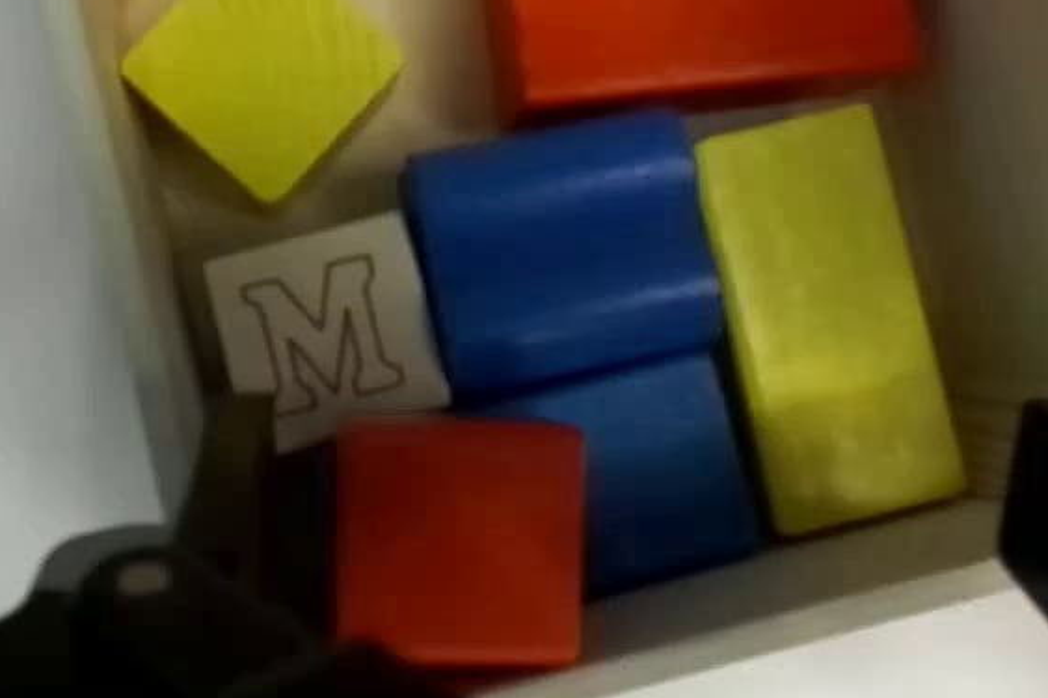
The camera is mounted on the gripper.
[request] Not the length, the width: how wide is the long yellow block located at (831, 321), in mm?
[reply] 29
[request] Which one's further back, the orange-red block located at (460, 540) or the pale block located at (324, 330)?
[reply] pale block
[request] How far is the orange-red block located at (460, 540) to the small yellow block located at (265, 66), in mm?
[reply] 76
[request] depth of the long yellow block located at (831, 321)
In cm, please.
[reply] 20.1
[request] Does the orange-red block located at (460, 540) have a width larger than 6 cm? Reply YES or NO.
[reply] NO
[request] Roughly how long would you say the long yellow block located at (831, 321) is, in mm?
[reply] 59
